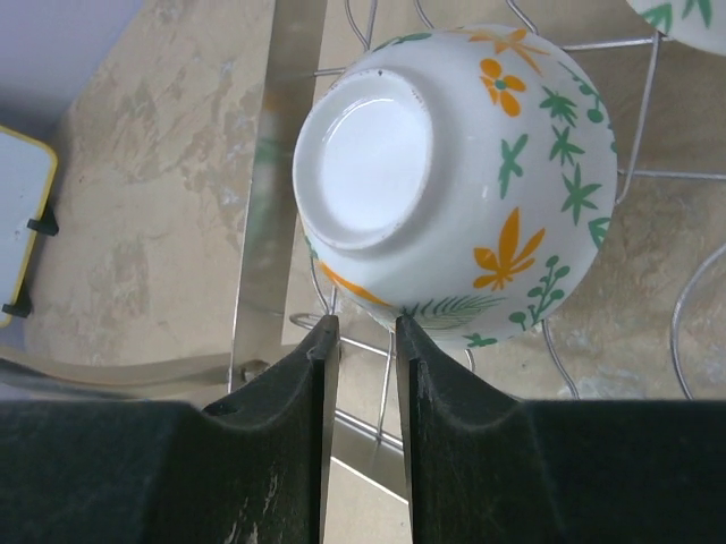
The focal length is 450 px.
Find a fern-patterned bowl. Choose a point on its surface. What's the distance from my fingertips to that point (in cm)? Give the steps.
Where the fingertips would meet: pixel (367, 325), depth ≈ 15.0 cm
Fern-patterned bowl: pixel (455, 169), depth ≈ 11.5 cm
Ahead = object depth − fingertip depth = 11.5 − 15.0 = -3.5 cm
Right of the fingertips ≈ 2.3 cm
Down from the fingertips ≈ -4.4 cm
Distance = √(ahead² + right² + down²) = √((-3.5)² + 2.3² + (-4.4)²) = 6.1 cm
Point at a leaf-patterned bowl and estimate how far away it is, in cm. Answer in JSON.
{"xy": [694, 23], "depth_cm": 12.0}
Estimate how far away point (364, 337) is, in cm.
26.0
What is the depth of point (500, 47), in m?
0.125
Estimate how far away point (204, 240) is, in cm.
36.2
